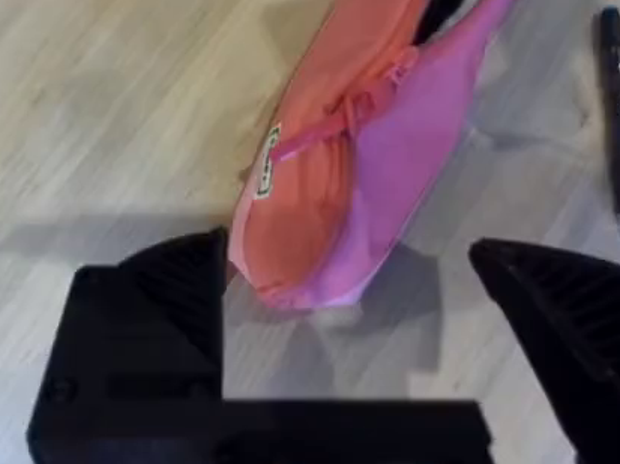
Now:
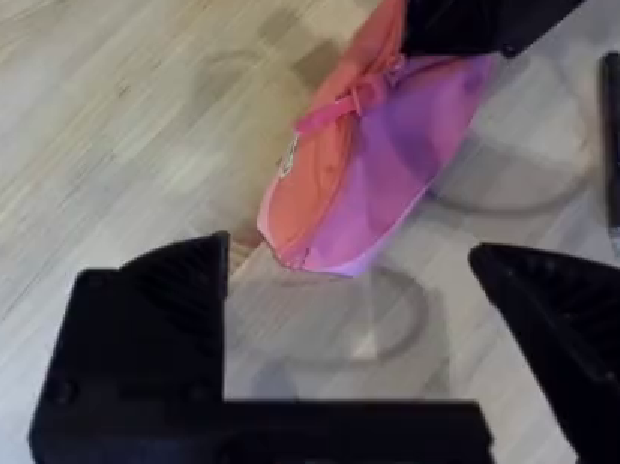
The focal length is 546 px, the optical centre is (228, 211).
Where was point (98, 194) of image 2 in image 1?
[23, 236]
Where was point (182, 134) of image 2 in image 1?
[121, 148]
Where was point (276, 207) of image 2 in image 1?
[253, 237]
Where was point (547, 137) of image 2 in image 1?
[544, 113]
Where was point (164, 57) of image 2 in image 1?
[86, 49]
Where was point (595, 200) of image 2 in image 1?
[597, 182]
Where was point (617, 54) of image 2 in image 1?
[614, 10]
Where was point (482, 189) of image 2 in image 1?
[478, 182]
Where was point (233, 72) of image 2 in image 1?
[176, 62]
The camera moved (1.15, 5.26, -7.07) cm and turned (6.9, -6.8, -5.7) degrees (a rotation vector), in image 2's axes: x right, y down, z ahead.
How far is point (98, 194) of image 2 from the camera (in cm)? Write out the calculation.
In image 1: (23, 236)
Lens distortion: small
Without the rotation = (23, 236) rotated by (-6.9, 6.8, 5.7) degrees = (88, 283)
Shift in y = 283 − 194 = 89 px
Pixels from centre = 283 − 211 = 72 px
Depth = (focal length × move down − pixels from centre × move ahead) ÷ shift = (546 × 5.26 − 72 × (-7.07)) ÷ 89 = (2871.96 − (-509.04)) ÷ 89 = 3381 ÷ 89 = 38.0 cm
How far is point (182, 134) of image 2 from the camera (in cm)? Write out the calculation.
In image 1: (121, 148)
Lens distortion: small
Without the rotation = (121, 148) rotated by (-6.9, 6.8, 5.7) degrees = (191, 208)
Shift in y = 208 − 134 = 74 px
Pixels from centre = 208 − 211 = -3 px
Depth = (focal length × move down − pixels from centre × move ahead) ÷ shift = (546 × 5.26 − (-3) × (-7.07)) ÷ 74 = (2871.96 − 21.21) ÷ 74 = 2850.75 ÷ 74 = 38.5 cm
